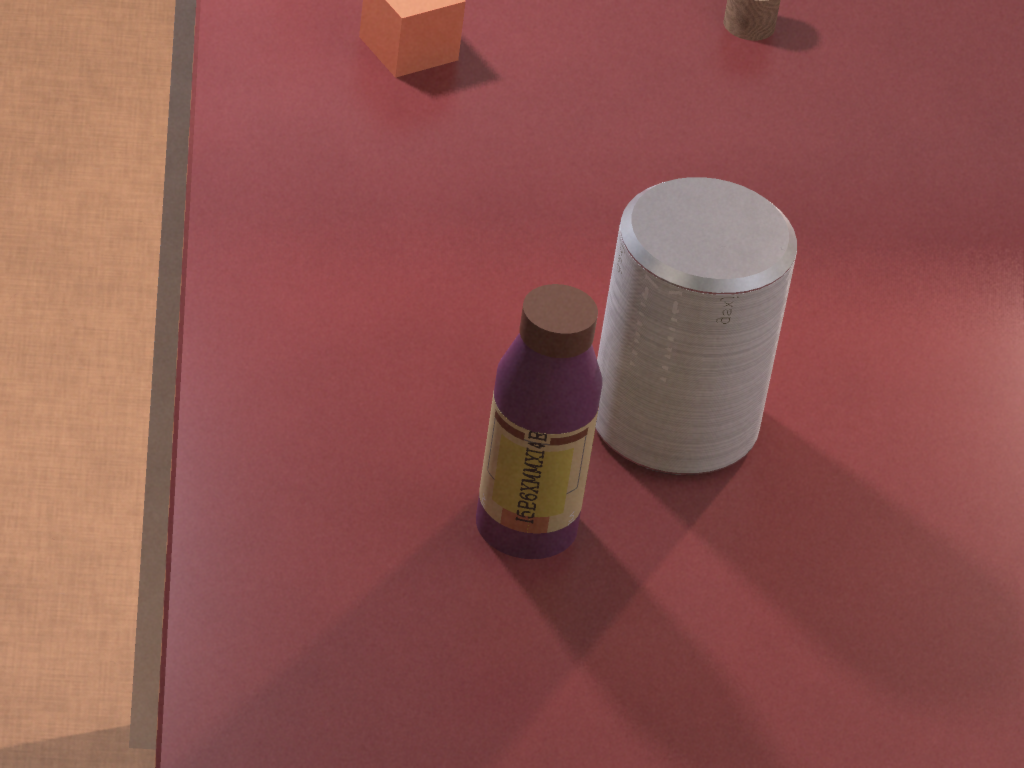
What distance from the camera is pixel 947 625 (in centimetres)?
154.5

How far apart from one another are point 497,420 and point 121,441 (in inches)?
43.78

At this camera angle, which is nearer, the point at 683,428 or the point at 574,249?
the point at 683,428

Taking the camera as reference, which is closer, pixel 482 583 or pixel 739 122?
pixel 482 583

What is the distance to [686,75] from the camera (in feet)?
5.934

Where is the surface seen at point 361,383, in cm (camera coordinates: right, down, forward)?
(-6.5, 0.0, 161.6)

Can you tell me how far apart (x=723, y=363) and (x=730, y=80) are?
0.295m

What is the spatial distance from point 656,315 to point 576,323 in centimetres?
6.9

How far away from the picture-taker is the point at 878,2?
1872mm

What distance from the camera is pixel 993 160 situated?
178.5 centimetres

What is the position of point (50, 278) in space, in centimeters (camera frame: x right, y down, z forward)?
(-33.5, -7.6, 271.1)

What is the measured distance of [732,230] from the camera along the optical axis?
1547 mm

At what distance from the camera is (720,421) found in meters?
1.573

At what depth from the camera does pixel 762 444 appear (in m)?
1.616

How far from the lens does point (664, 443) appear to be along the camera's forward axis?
1579mm

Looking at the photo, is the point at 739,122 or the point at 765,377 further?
the point at 739,122

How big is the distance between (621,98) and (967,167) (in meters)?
0.168

